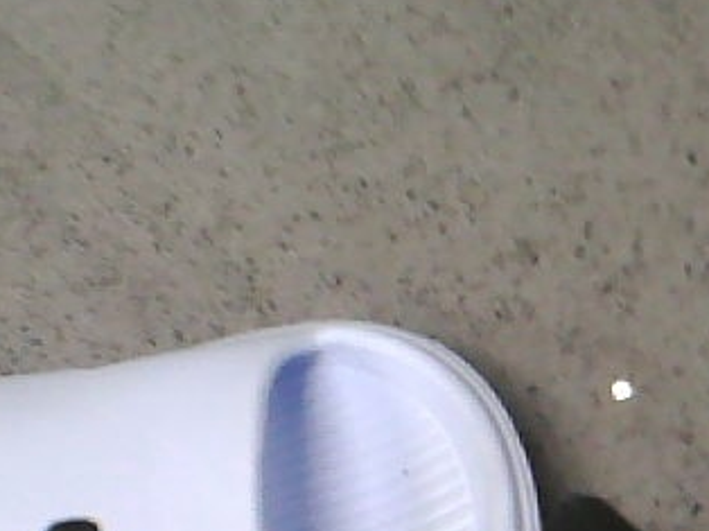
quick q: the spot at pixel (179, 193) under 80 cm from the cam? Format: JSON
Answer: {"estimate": true}
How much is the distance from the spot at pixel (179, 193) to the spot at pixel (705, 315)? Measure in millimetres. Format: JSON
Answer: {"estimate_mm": 159}
